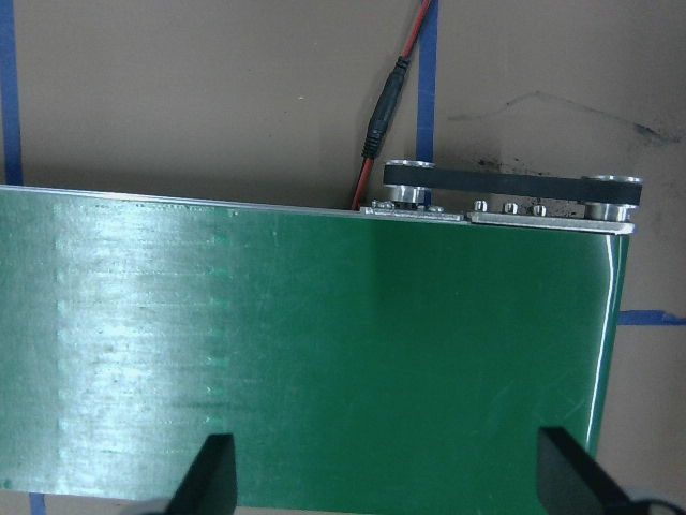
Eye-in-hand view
the belt near (321, 353) vs the point at (203, 50), which is further away The point at (203, 50).
Tell me the distance between the point at (620, 244) and the point at (361, 401). Round it. Approx. 6 inches.
8 inches — is the point at (588, 164) closer than that to the camera? (yes/no) No.
Camera distance of the point at (36, 488)? Round it. Approx. 10 inches.
Checking: how far is the point at (361, 401) from my camera right now? Round it. Approx. 10 inches.
Tell me the distance between the camera and the point at (502, 232). Round it. Approx. 9 inches.
Estimate the camera's range to the point at (554, 180). Round it. Approx. 9 inches.
